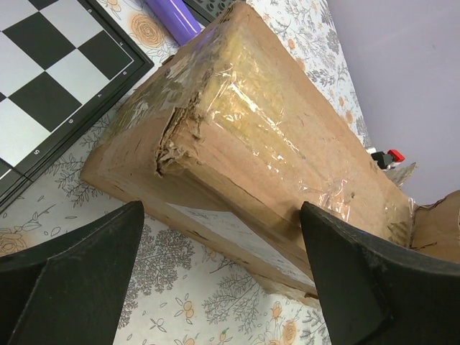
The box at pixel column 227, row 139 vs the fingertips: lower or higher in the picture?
In the picture, the box at pixel column 227, row 139 appears higher than the fingertips.
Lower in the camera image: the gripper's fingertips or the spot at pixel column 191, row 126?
In the camera image, the gripper's fingertips appear lower than the spot at pixel column 191, row 126.
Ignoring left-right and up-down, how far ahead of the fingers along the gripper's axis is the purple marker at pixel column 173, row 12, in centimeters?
Moving straight along its axis, the tool tip reaches the level of the purple marker at pixel column 173, row 12 after 24.7cm.
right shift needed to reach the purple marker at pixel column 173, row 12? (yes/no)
no
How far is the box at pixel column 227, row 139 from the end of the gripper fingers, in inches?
The box at pixel column 227, row 139 sits 1.8in from the gripper's fingertips.
